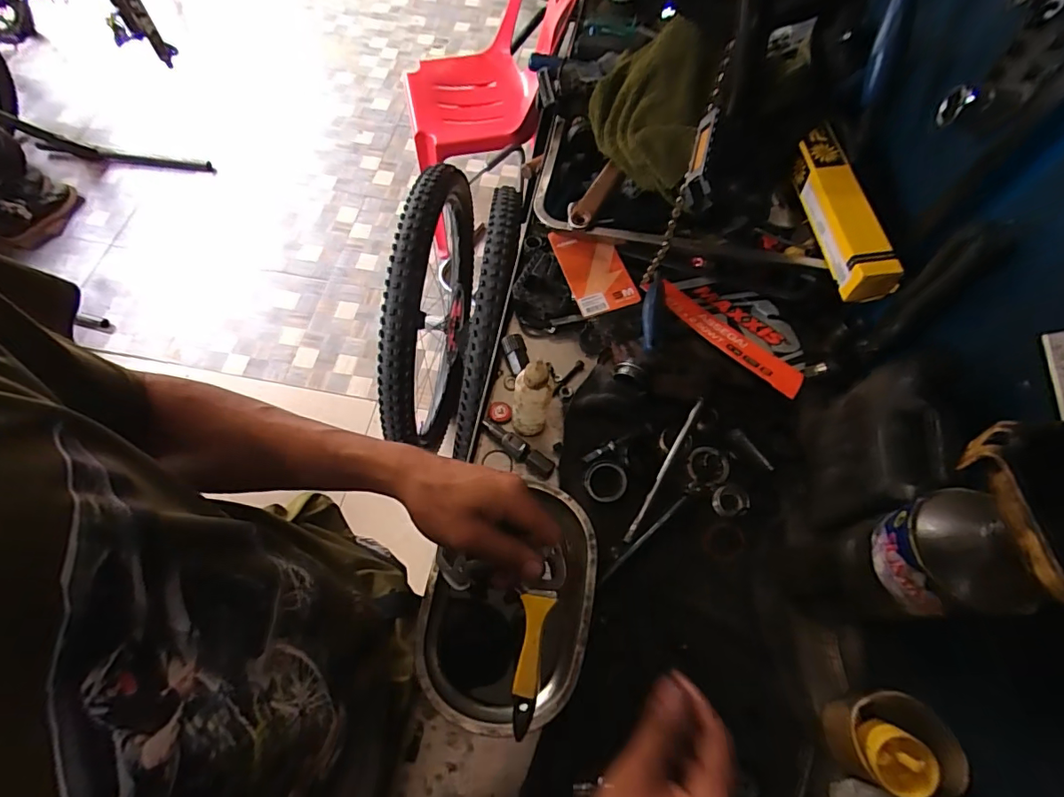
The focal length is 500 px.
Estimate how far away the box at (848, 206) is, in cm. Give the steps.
Endpoints: (808, 134), (883, 298)
Physical size ≈ 19.8 cm
Size in the image = sqrt((883 - 808)^2 + (298 - 134)^2) = 180 px
Depth = focal length * physical size / size in the image = 500 * 19.8 / 180 = 55.0 cm
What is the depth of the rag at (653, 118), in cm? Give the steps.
Endpoints: (679, 14), (631, 180)
Physical size ≈ 19.4 cm
Size in the image = sqrt((679 - 631)^2 + (180 - 14)^2) = 173 px
Depth = focal length * physical size / size in the image = 500 * 19.4 / 173 = 56.1 cm
